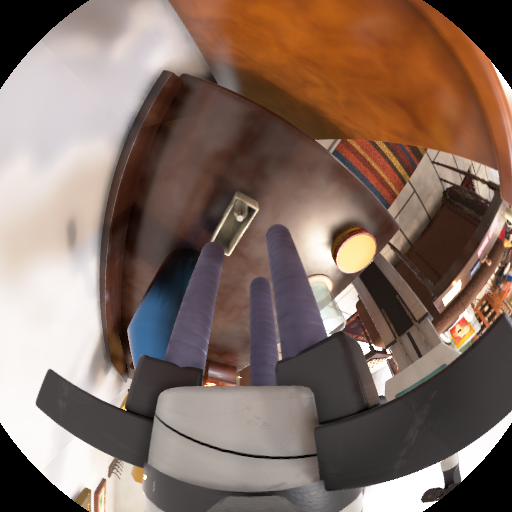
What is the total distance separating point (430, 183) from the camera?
0.999m

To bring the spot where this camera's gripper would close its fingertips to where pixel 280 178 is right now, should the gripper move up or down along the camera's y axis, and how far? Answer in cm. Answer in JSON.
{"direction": "up", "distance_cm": 11.4}

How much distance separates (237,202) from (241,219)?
0.045 m

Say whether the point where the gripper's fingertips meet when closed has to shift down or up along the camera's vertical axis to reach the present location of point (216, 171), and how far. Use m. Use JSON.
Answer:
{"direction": "up", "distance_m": 0.122}

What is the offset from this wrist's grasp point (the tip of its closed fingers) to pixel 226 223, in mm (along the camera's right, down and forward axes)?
(-43, -51, 149)

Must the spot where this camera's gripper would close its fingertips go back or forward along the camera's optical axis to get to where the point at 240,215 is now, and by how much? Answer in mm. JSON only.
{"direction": "forward", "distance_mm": 74}

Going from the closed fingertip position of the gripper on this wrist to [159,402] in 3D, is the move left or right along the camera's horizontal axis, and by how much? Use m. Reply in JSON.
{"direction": "left", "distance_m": 0.023}

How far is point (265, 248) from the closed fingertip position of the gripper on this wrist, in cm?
18.3

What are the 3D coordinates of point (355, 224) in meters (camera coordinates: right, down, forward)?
(0.182, -0.057, 0.299)

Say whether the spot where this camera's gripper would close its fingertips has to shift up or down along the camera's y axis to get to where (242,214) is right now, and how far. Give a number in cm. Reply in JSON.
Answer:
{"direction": "up", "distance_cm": 4.9}

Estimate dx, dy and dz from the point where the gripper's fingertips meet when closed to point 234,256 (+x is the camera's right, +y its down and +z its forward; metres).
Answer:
(-0.034, 0.002, 0.188)

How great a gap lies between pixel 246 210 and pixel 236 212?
14 mm

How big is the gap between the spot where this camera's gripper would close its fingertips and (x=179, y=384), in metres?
0.106

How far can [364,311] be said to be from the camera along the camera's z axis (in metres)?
1.446

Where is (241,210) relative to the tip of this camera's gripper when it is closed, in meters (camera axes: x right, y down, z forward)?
(-0.014, -0.055, 0.083)

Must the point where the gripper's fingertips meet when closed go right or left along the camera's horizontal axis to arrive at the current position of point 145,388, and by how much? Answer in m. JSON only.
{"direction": "left", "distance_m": 0.032}

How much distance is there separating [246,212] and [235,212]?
0.046 feet

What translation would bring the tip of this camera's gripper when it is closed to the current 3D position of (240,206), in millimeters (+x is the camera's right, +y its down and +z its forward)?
(-15, -62, 87)

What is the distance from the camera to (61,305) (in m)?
0.147

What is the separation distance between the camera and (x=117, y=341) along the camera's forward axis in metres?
0.451
